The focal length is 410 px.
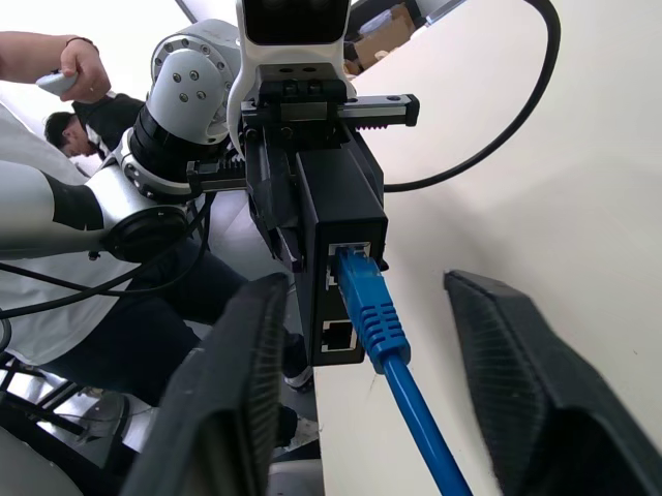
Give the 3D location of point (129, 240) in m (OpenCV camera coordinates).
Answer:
(-0.147, -0.006, 0.304)

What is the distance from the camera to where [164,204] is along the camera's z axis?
311 millimetres

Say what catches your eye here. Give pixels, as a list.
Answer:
- blue Ethernet cable [389,357]

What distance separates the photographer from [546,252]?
25.8cm

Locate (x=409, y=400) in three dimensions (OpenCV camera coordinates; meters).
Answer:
(0.018, 0.034, 0.089)

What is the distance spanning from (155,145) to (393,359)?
24.1 centimetres

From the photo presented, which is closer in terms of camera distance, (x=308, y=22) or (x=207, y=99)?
(x=308, y=22)

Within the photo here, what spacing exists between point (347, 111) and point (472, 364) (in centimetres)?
11.6

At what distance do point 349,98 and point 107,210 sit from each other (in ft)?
0.70

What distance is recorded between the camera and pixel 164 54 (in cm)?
23.4

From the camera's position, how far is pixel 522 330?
0.228ft

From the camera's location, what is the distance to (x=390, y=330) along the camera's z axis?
0.10 meters

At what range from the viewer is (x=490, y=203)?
1.010 ft

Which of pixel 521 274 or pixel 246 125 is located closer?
pixel 246 125

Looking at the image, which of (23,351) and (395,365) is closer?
(395,365)

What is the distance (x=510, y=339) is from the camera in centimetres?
6.8

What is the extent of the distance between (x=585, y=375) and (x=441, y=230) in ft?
0.86

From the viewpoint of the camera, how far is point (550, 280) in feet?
0.80
